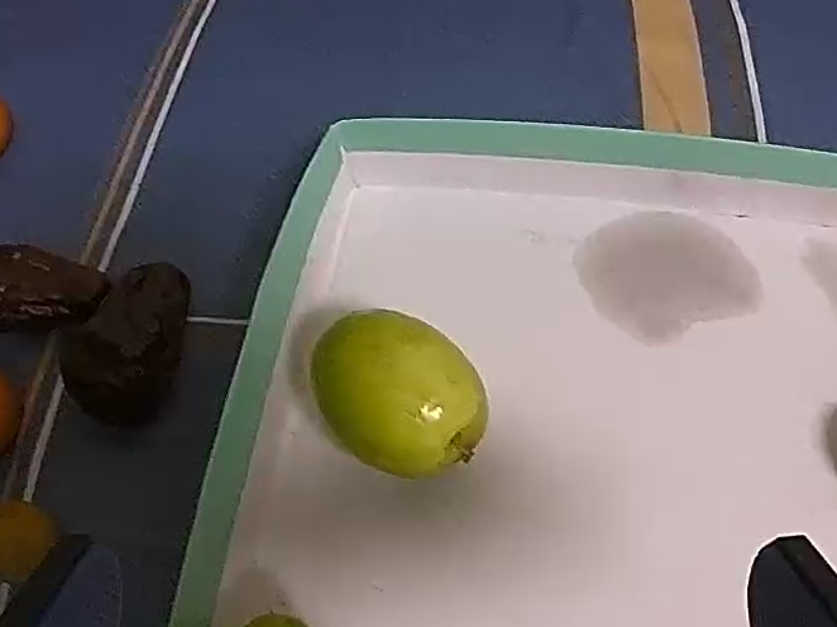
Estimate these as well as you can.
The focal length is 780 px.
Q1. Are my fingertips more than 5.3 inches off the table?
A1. no

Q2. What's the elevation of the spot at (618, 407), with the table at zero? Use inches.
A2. around 0.0 inches

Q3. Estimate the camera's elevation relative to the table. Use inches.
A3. around 7.9 inches

